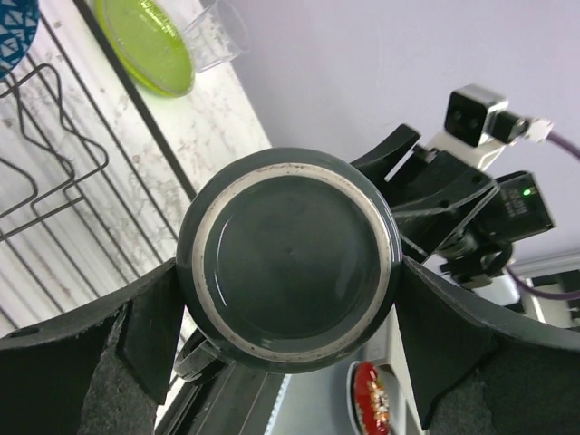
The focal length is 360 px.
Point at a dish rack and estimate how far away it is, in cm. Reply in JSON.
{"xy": [85, 226], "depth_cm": 33.4}
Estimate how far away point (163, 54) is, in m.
0.495
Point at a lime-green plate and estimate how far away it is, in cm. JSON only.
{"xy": [146, 40], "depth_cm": 47.1}
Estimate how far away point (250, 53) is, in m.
0.726
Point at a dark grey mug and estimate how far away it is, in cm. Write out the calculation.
Position in the image: (291, 254)
Opposite edges: (288, 372), (290, 148)
Size in pixels = sqrt((290 - 288)^2 + (372 - 148)^2) = 224 px
Actual size ≈ 7.8 cm
Distance = focal length * actual size / size in pixels = 360 * 7.8 / 224 = 12.5 cm
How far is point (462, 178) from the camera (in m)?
0.276
